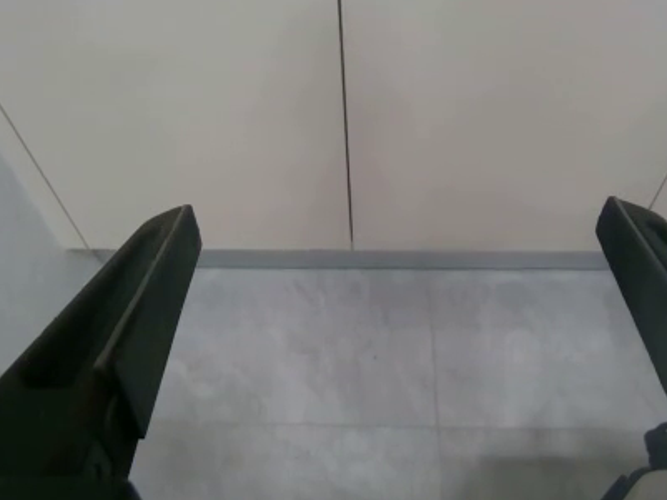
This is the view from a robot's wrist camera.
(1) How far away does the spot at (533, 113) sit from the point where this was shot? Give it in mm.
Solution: 592 millimeters
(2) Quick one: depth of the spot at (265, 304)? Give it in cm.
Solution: 89 centimeters
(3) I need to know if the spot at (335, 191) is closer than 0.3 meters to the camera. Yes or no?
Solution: no
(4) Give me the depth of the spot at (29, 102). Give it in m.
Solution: 0.63 meters
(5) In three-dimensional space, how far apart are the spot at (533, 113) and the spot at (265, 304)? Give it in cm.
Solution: 51 centimeters
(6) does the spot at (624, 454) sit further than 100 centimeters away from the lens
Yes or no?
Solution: no
